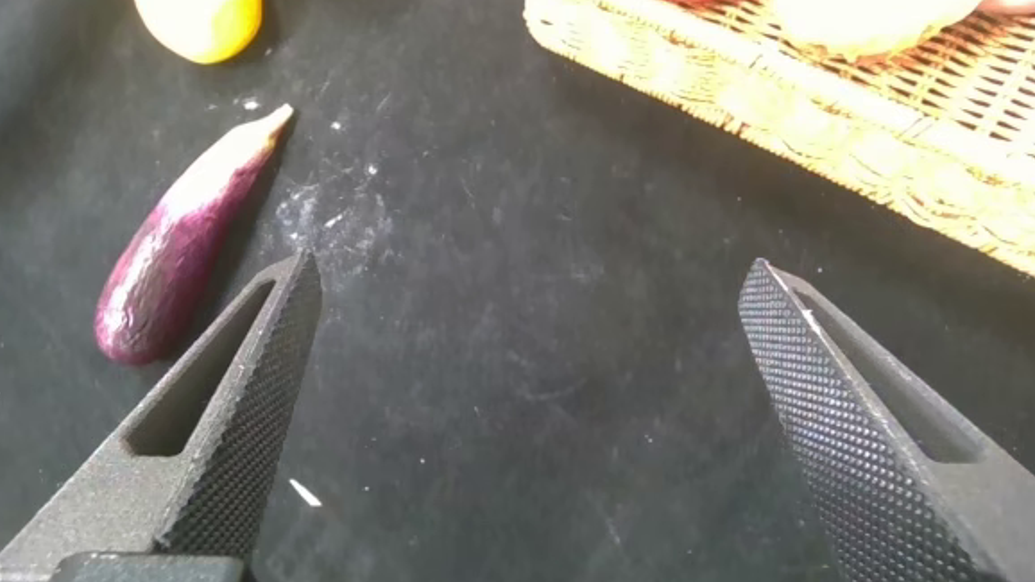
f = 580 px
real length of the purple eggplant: 0.15 m.
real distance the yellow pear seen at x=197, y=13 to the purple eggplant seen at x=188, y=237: 0.13 m.
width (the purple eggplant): 0.04 m.
